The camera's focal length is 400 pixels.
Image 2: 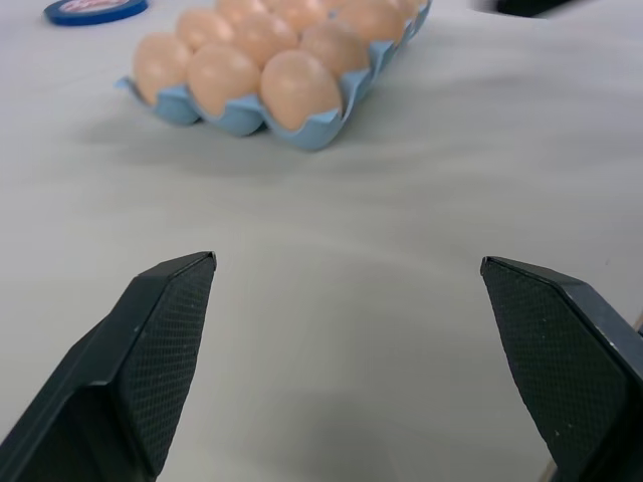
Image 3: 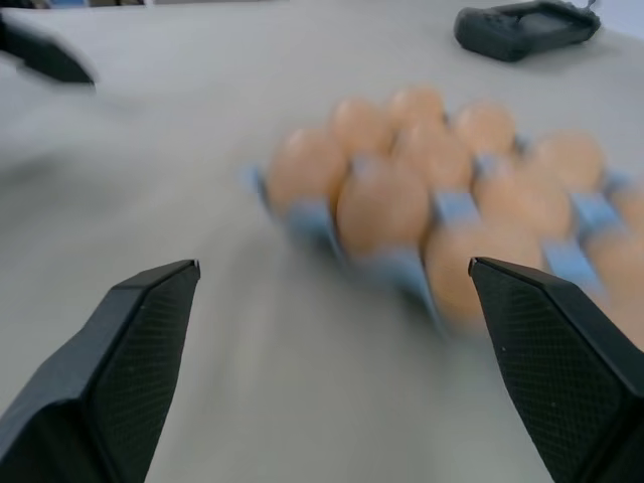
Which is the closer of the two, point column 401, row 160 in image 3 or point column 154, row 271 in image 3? point column 154, row 271 in image 3
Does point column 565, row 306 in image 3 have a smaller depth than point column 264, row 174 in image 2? Yes.
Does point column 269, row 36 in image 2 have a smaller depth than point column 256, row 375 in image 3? No.
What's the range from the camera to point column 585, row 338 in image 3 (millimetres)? 61
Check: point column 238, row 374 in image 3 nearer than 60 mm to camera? No.
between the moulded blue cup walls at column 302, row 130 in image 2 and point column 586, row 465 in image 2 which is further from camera moulded blue cup walls at column 302, row 130 in image 2
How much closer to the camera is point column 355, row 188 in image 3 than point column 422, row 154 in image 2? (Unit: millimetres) 47
